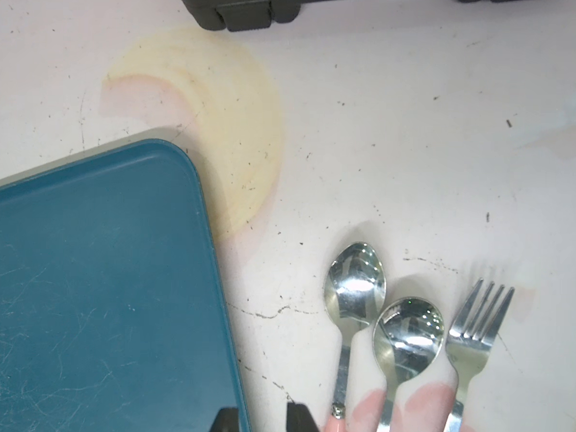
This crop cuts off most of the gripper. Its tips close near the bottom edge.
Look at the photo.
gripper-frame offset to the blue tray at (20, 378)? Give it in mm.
Left by 180 mm, down by 107 mm, forward by 109 mm.
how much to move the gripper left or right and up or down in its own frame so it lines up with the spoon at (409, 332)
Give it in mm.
Right by 81 mm, down by 33 mm.
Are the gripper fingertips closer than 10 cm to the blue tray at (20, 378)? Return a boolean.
False
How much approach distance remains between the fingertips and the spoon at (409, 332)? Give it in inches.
Around 3 in.
